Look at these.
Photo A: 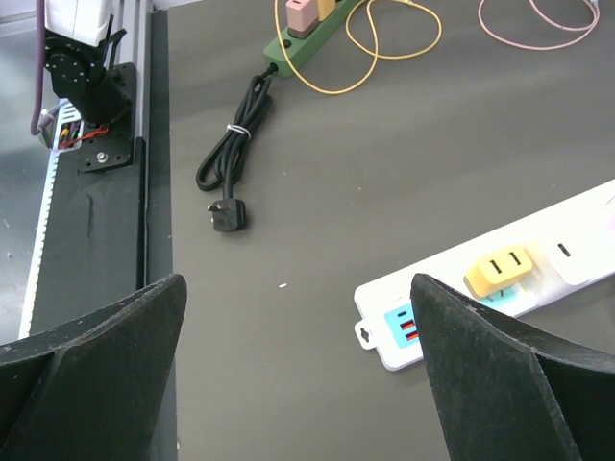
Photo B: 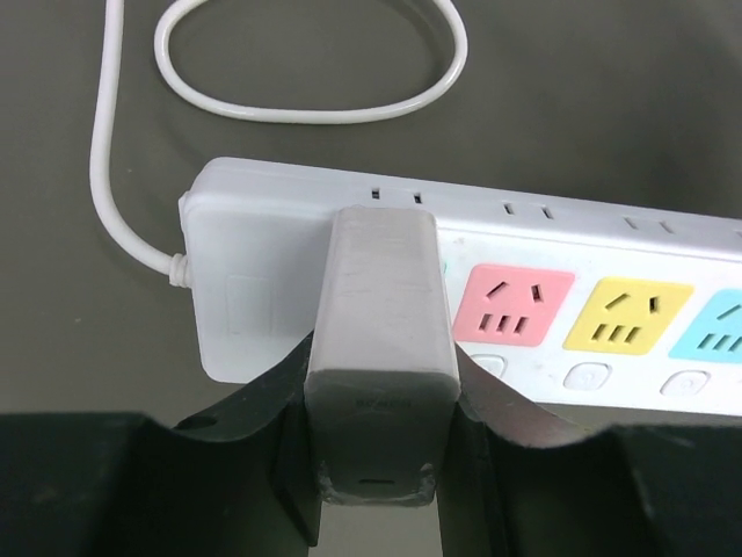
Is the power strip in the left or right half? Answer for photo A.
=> Right
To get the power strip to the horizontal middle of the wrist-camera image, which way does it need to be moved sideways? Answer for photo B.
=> Right
